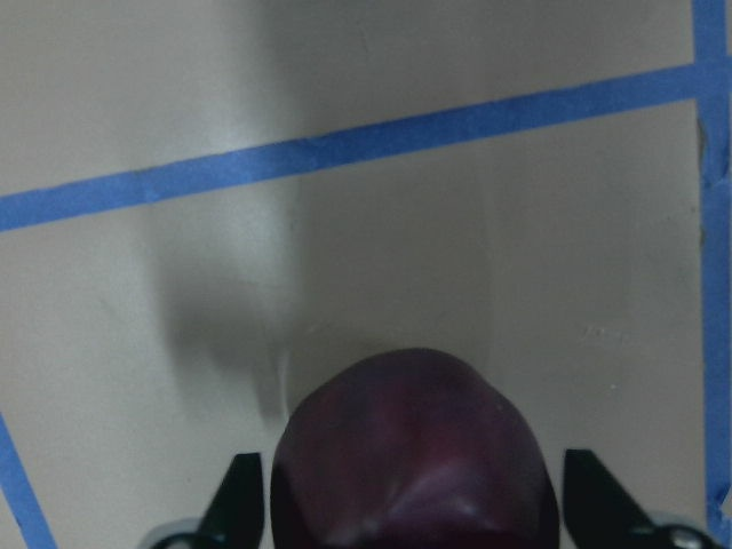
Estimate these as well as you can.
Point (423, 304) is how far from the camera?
The camera is 16.8 cm from point (423, 304).
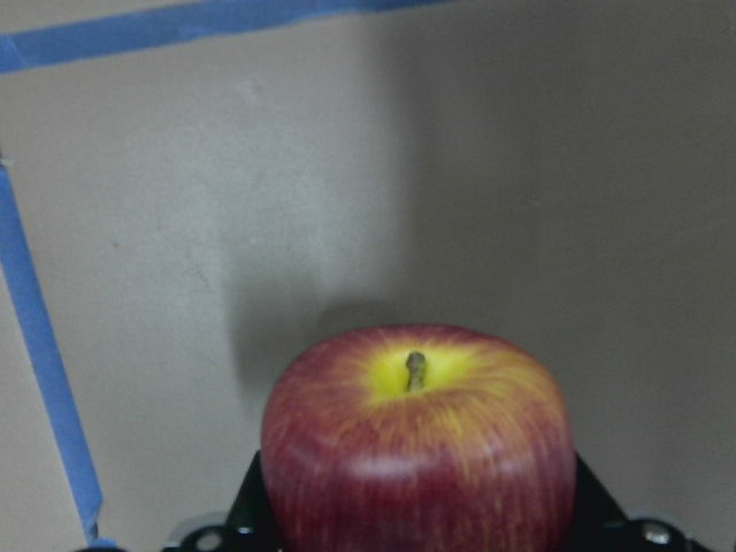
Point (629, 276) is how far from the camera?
The camera is 17.2 cm from point (629, 276).
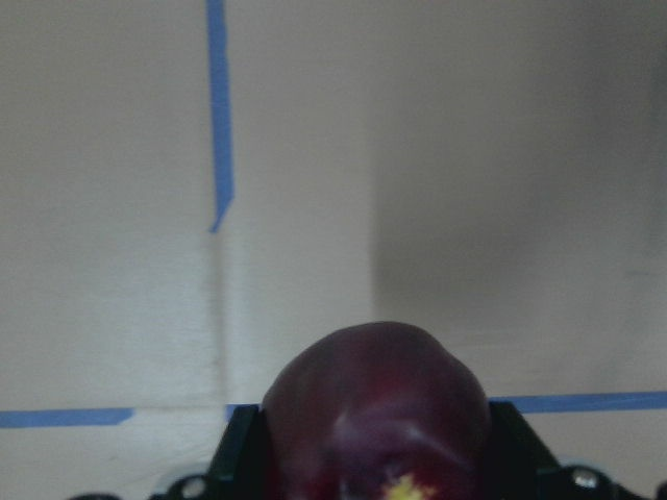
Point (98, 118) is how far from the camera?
The camera is 24.8 cm from point (98, 118).
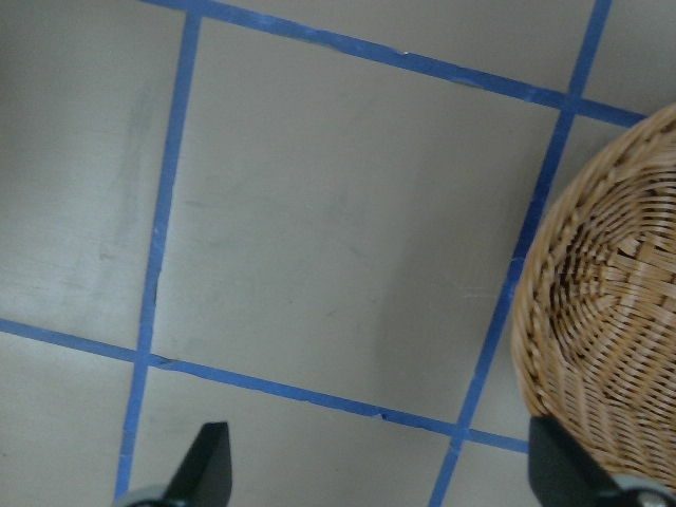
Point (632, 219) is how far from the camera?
The camera is 31.0 cm from point (632, 219).
